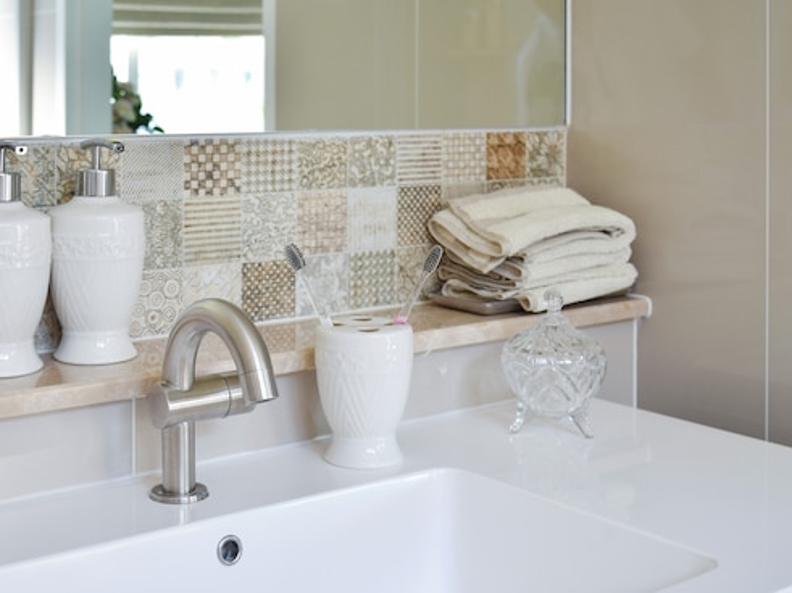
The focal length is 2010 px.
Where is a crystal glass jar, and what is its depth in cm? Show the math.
Location: (554, 368)
Edge pixels: (546, 294), (558, 418)
Apparent span = √((558 - 546)² + (418 - 294)²) = 125 px
Physical span ≈ 10.4 cm
Distance = focal length × physical span / apparent span = 2010 × 10.4 / 125 = 167.2 cm
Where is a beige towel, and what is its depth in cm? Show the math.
Location: (526, 232)
Edge pixels: (434, 239), (631, 223)
Apparent span = √((631 - 434)² + (239 - 223)²) = 198 px
Physical span ≈ 17.5 cm
Distance = focal length × physical span / apparent span = 2010 × 17.5 / 198 = 177.7 cm
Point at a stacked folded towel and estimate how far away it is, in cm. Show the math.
Location: (533, 247)
Edge pixels: (434, 239), (631, 252)
Apparent span = √((631 - 434)² + (252 - 239)²) = 197 px
Physical span ≈ 17.6 cm
Distance = focal length × physical span / apparent span = 2010 × 17.6 / 197 = 179.6 cm
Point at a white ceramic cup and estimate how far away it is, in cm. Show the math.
Location: (363, 389)
Edge pixels: (363, 468), (365, 316)
Apparent span = √((365 - 363)² + (468 - 316)²) = 152 px
Physical span ≈ 12.0 cm
Distance = focal length × physical span / apparent span = 2010 × 12.0 / 152 = 158.7 cm
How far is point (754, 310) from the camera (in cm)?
176.6
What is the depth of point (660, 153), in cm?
184.1
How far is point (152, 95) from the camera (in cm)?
163.0
